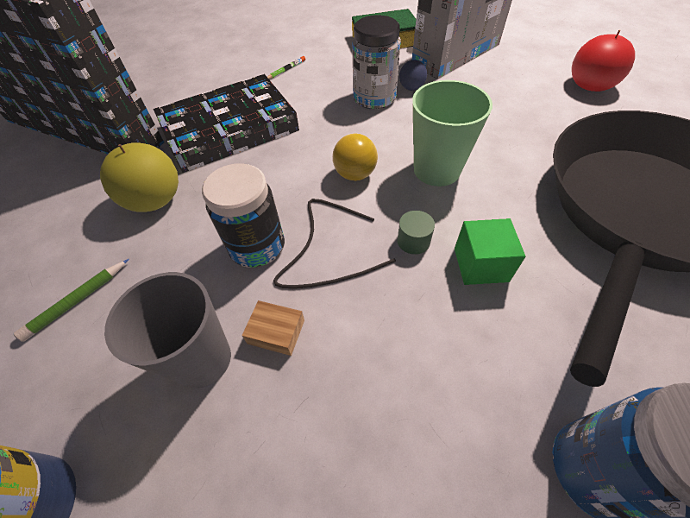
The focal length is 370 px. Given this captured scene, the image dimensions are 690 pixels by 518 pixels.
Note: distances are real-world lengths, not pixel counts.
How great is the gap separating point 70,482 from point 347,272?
0.29 metres

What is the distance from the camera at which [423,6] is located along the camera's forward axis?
553 mm

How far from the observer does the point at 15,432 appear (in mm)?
317

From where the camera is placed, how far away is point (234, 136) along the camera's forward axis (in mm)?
498

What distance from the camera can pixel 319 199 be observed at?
0.46 m

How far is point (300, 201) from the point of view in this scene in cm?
46.1

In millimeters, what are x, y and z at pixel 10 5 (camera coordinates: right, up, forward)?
(-334, 253, 369)

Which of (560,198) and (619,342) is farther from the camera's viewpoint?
(560,198)

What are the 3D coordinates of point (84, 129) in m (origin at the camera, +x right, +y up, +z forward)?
(-0.352, 0.174, 0.500)

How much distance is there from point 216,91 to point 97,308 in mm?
353

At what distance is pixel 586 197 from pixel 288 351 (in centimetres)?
39.0

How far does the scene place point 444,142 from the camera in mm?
402

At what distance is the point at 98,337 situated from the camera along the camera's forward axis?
1.200ft

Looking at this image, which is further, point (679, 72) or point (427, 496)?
point (679, 72)

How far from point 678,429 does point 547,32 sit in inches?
28.94

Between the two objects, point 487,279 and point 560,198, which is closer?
point 487,279

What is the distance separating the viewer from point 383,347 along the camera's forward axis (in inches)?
13.74
